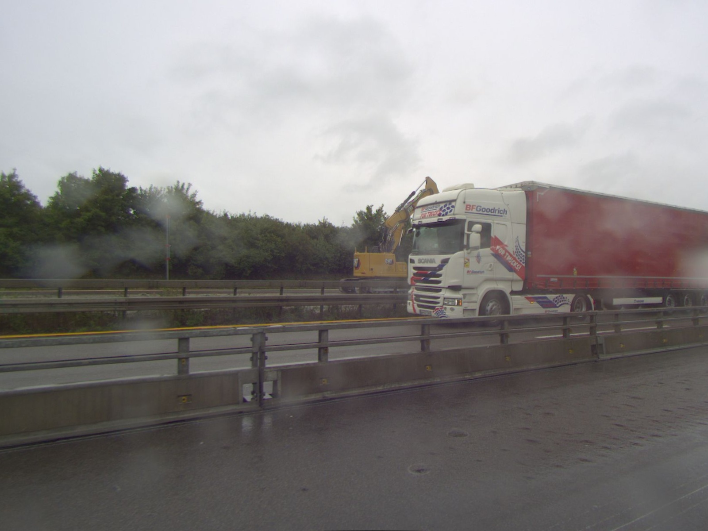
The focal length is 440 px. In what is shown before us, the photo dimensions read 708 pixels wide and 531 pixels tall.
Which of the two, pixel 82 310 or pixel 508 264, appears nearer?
pixel 82 310

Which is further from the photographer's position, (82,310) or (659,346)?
(82,310)

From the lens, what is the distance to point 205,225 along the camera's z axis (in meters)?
35.9

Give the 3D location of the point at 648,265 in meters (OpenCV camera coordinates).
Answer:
(10.49, -0.01, 15.05)

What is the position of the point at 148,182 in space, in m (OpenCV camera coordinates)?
(-16.53, -6.40, 36.07)

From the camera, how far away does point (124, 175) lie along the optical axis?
3388cm

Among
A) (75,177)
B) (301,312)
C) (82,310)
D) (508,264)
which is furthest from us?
(75,177)

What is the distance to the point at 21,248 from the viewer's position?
97.4ft

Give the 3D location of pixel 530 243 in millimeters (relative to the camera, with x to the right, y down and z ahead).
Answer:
(5156, -619, 12487)

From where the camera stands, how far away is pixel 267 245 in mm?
37397

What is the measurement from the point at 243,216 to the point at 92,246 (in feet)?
40.0

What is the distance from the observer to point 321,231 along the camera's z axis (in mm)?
42488

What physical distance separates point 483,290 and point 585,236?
4471 mm

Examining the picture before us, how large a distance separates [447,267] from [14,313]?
1068cm

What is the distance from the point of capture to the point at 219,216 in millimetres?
39597

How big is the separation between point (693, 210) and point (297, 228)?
31.8 m

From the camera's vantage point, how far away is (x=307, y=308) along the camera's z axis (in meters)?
13.5

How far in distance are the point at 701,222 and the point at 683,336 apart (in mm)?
11112

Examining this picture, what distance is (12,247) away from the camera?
95.8ft

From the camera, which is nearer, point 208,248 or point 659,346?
point 659,346

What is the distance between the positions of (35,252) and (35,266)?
0.99 m

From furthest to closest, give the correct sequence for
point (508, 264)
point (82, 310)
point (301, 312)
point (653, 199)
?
point (653, 199) > point (301, 312) > point (508, 264) > point (82, 310)

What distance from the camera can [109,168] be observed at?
108 feet
